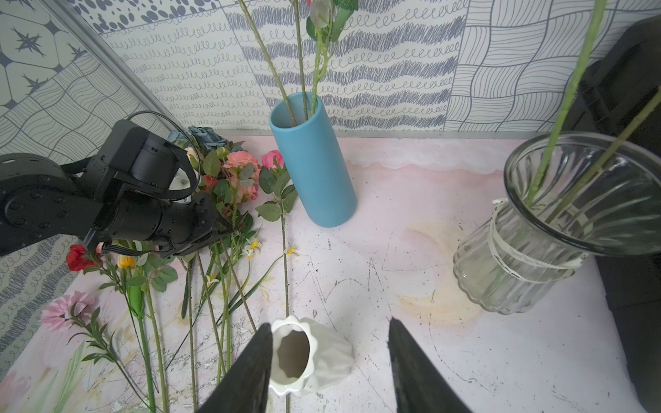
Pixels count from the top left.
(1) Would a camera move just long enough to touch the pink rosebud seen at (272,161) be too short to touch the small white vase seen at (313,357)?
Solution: no
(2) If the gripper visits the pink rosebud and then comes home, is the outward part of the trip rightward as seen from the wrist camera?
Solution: no
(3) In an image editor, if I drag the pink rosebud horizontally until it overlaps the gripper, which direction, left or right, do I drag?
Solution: right
